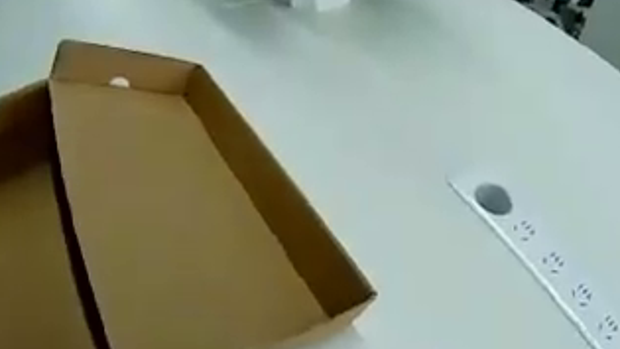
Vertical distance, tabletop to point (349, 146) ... 0.0 centimetres
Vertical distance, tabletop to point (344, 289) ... 3.3 centimetres
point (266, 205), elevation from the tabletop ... 2.3 centimetres
